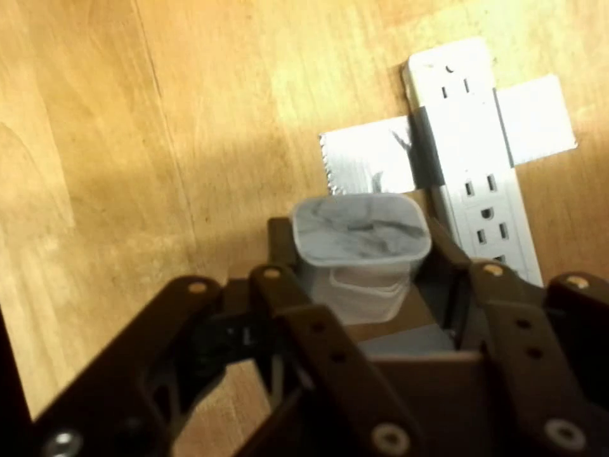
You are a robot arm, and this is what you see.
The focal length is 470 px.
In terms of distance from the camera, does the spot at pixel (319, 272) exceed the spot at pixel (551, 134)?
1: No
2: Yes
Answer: 1
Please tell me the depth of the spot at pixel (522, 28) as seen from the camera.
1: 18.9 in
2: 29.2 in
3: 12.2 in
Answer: 3
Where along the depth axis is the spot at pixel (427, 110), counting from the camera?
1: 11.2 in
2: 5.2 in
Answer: 1
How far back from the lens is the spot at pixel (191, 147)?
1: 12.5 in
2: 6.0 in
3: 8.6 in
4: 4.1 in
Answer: 1
